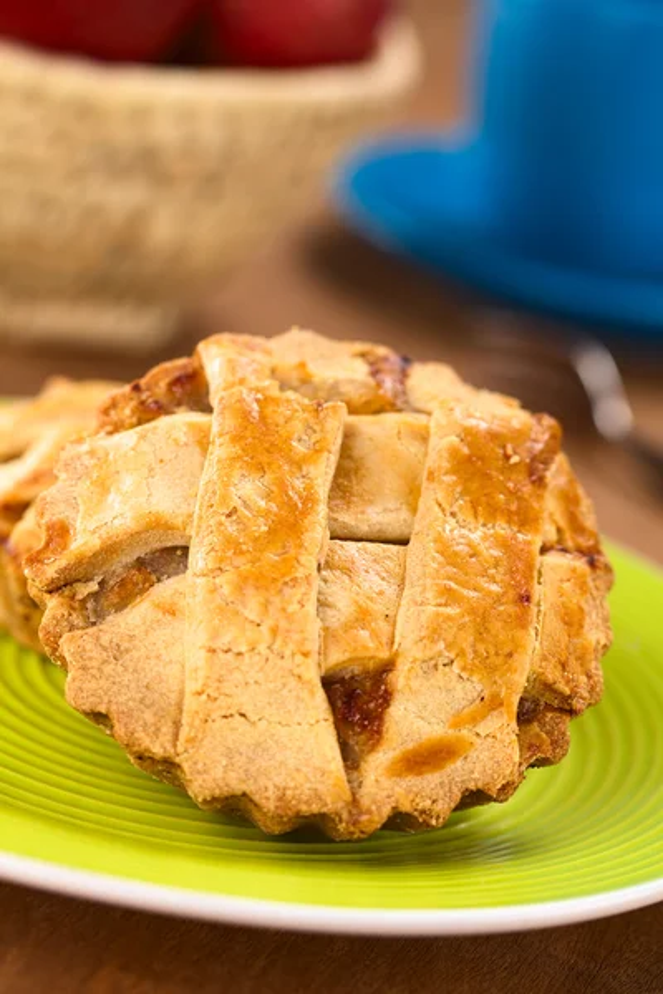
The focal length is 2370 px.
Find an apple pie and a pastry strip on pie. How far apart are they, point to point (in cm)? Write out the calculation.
Apple pie: at (325, 583), depth ~ 37.7 cm
Pastry strip on pie: at (262, 610), depth ~ 36.7 cm
Difference in the image plane ~ 1.0 cm
Depth difference = 37.7 - 36.7 = 1.0 cm
Straight-line distance = sqrt(difference in the image plane**2 + depth difference**2) = sqrt(1.0**2 + 1.0**2) = 1.4 cm
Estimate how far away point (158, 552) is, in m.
0.384
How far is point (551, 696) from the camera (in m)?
0.388
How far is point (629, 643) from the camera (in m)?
0.471
